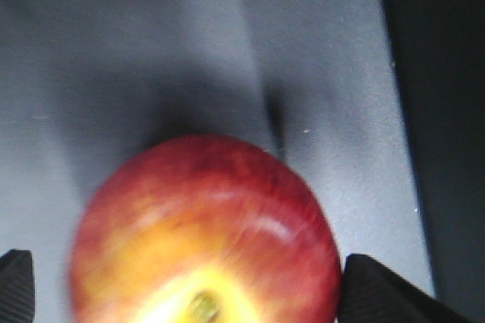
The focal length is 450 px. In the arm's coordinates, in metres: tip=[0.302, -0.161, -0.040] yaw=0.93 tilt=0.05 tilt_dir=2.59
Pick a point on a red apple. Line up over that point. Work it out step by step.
Red apple: at (210, 242)
Going straight down, the gripper lands at: (195, 286)
Gap right in the picture ≈ 0.004 m
Gap up in the picture ≈ 0.017 m
Picture right, in the arm's axes = (cos(yaw), sin(yaw)) = (cos(0.93), sin(0.93)) = (0.598, 0.802)
Picture up, in the arm's axes = (-sin(yaw), cos(yaw)) = (-0.802, 0.598)
Move = gap right · picture right + gap up · picture up = 0.004 · (0.598, 0.802) + 0.017 · (-0.802, 0.598) = (-0.011, 0.013) m
New position = tip + move = (0.302, -0.161) + (-0.011, 0.013) = (0.291, -0.148) m
Distance to move = √((-0.011)² + 0.013²) = 0.017 m
Already lined up (within 0.02 m)? 0.017 < 0.02, so yes
